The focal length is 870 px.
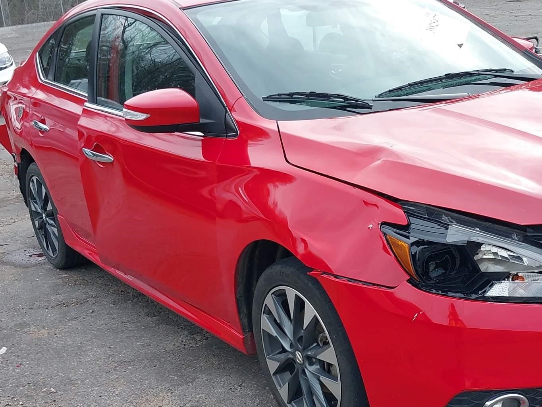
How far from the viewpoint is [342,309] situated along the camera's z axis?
2894 millimetres

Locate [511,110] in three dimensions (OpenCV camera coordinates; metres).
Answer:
(0.93, -0.36, 3.36)

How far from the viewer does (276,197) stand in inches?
126

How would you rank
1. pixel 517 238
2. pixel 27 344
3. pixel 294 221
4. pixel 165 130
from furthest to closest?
pixel 27 344
pixel 165 130
pixel 294 221
pixel 517 238

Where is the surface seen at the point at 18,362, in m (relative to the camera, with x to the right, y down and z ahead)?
(-1.29, 0.82, 4.59)

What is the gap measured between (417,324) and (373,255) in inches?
10.6

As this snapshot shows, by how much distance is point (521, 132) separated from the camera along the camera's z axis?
3079 mm

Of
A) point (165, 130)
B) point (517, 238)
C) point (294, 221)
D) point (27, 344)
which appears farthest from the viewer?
point (27, 344)

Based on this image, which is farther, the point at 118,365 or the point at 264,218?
the point at 118,365

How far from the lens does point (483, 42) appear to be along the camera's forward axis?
14.1 ft

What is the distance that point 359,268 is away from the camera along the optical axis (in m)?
2.80

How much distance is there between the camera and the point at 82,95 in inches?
193

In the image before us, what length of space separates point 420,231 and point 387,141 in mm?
482

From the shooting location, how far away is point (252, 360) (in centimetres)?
427

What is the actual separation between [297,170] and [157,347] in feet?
5.87

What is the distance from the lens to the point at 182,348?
4.51 metres

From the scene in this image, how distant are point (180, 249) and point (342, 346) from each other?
1.23 m

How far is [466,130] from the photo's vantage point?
3.13 meters

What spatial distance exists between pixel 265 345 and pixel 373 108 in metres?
1.04

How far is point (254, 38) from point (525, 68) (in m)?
1.29

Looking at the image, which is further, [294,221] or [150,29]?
[150,29]

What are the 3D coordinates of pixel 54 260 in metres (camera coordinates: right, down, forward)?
(-1.42, 0.38, 5.97)
